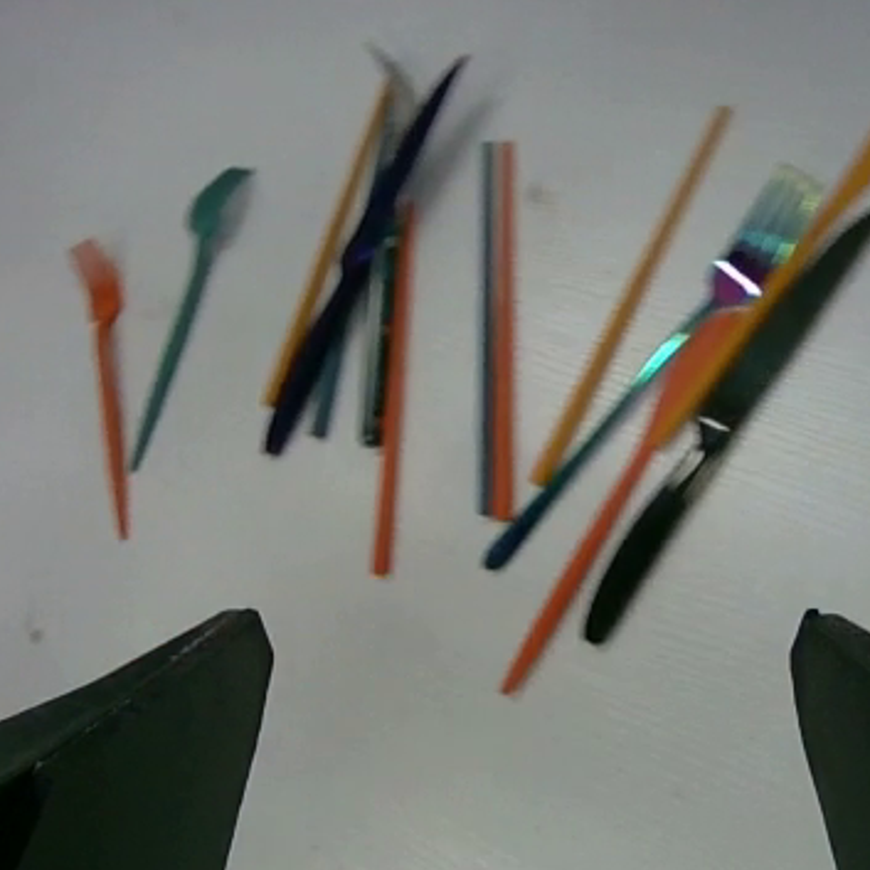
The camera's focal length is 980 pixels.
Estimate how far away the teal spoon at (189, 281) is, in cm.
53.7
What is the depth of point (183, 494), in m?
0.50
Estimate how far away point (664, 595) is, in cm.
39.5
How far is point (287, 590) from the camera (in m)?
0.47
